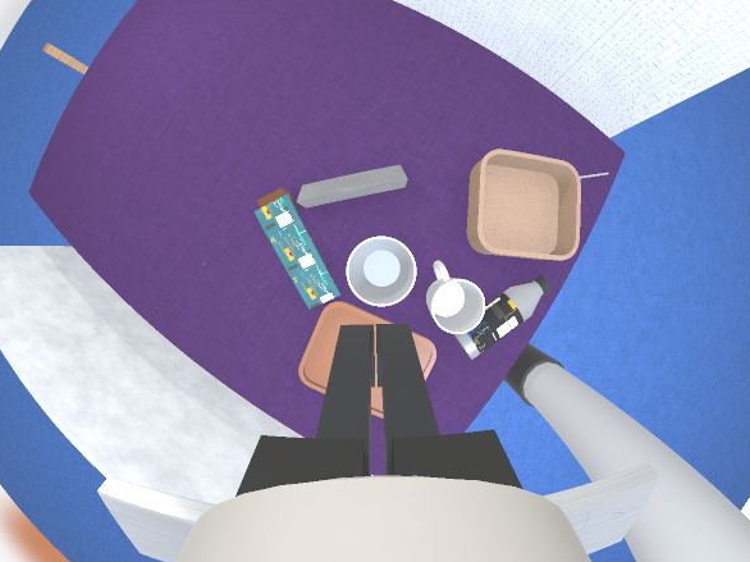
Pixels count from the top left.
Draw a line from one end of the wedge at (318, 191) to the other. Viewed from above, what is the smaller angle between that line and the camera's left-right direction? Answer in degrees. About 11 degrees
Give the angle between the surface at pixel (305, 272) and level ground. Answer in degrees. About 19 degrees
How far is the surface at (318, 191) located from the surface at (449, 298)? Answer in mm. About 257 millimetres
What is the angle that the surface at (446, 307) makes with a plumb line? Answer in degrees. About 90 degrees
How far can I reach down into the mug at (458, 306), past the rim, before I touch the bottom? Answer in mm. About 89 millimetres
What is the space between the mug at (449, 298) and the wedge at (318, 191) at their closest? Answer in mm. About 120 millimetres
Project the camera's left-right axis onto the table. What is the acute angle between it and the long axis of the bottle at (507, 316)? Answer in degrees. About 35 degrees
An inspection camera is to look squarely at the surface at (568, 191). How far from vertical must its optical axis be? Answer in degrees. About 90 degrees
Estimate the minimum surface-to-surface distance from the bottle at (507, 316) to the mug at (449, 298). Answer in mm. About 8 millimetres
